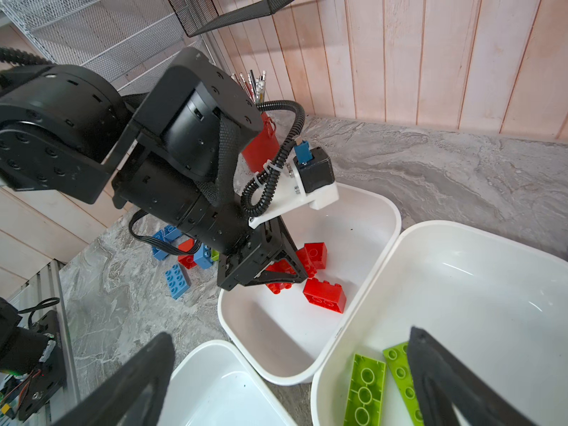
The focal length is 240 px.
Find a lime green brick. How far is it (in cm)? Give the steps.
Pixel: (366, 389)
Opposite edges: (349, 389), (382, 394)
Size in pixels = sqrt((382 - 349)^2 + (394 - 389)^2) = 33 px
Real size: about 3.2 cm
Distance from the camera = focal length * real size / size in pixels = 240 * 3.2 / 33 = 23.3 cm
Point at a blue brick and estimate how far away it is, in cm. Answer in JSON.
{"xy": [176, 278], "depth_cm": 43.9}
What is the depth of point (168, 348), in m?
0.089
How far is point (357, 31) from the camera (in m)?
0.478
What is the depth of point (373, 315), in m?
0.277
